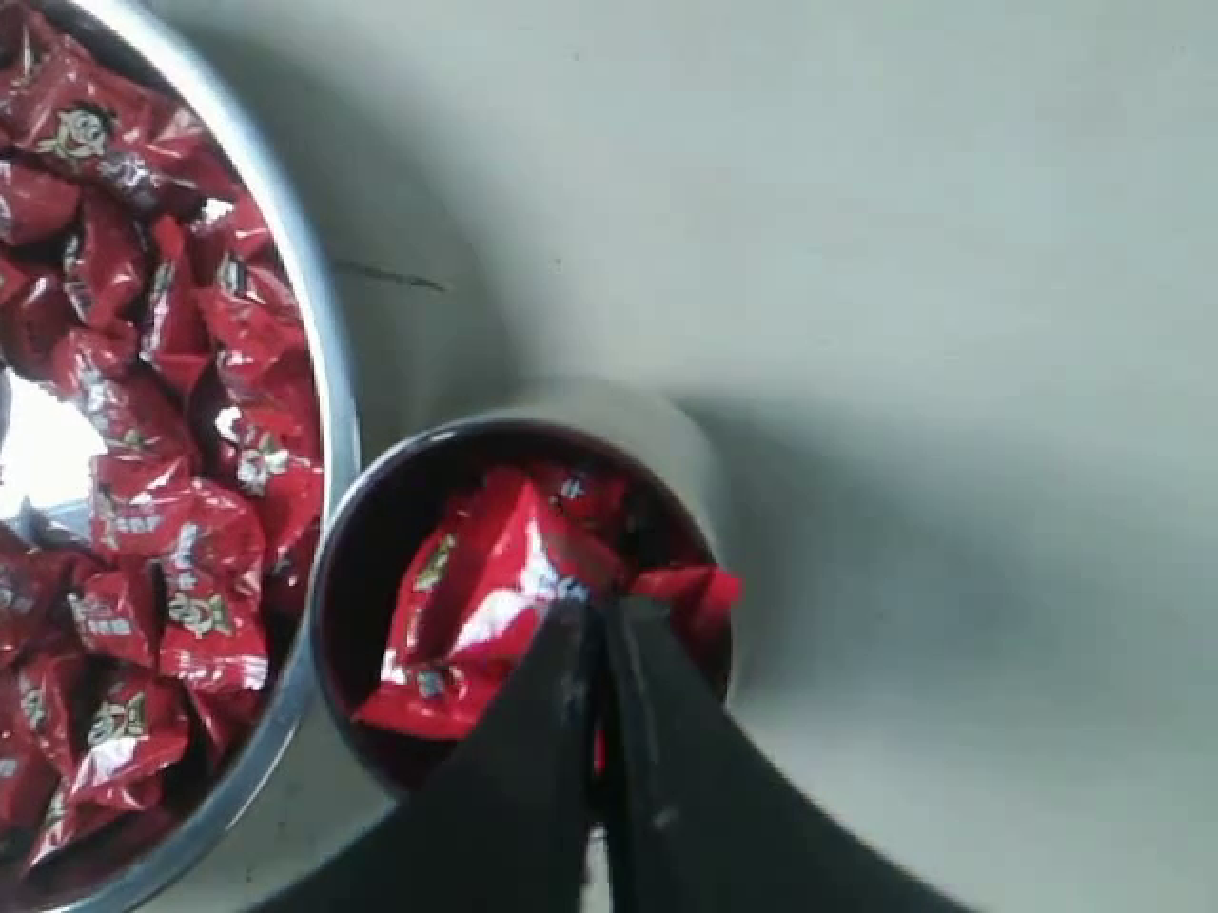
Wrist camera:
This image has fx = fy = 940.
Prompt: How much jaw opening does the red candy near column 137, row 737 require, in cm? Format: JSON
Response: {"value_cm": 2.2}

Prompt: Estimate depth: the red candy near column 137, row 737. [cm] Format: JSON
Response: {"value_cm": 21.4}

